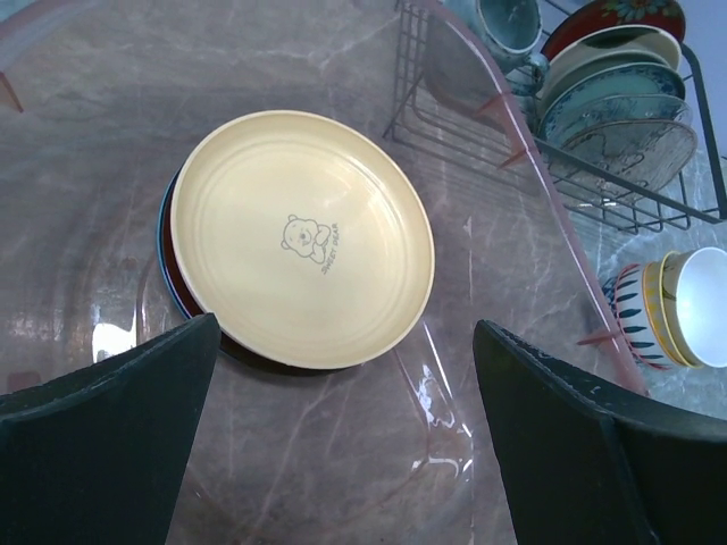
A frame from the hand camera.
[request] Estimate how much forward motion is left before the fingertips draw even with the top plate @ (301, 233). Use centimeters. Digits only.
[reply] 16.0
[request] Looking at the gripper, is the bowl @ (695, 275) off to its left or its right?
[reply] right
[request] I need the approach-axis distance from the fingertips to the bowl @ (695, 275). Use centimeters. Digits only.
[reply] 19.3
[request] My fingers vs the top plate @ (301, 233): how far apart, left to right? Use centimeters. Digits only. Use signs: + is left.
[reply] 4.2
